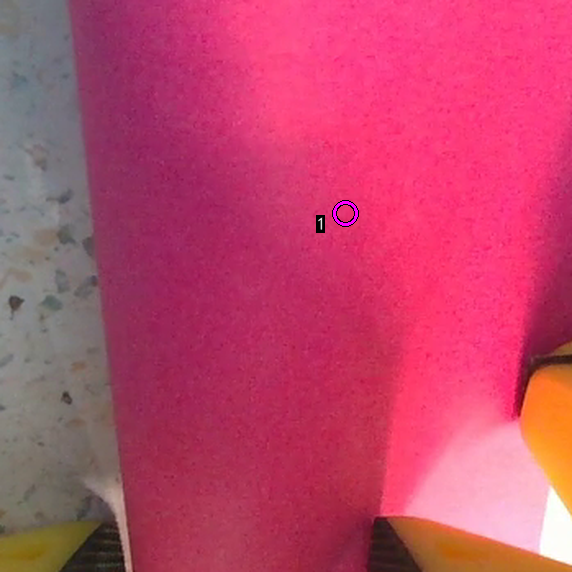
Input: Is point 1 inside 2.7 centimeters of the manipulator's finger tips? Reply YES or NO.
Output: NO
